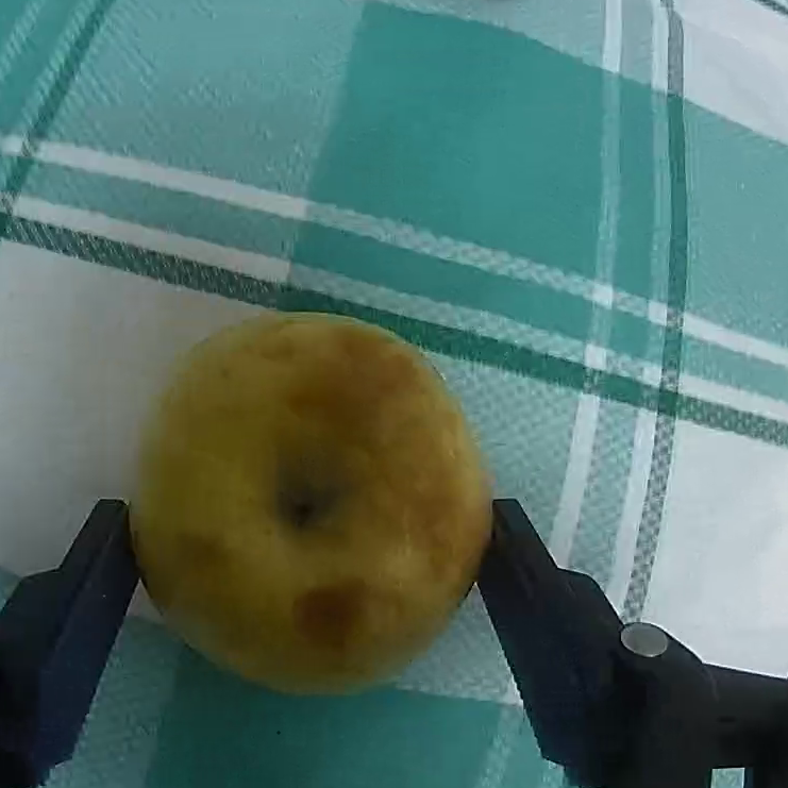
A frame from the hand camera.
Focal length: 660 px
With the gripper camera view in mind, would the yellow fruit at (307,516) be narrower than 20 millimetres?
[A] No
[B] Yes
[A]
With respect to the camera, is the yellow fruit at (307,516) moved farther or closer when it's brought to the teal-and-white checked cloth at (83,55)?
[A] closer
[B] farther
[B]
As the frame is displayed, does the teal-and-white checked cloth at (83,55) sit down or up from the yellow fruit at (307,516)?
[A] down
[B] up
[B]
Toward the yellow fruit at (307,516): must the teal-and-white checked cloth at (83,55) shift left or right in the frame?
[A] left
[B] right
[B]
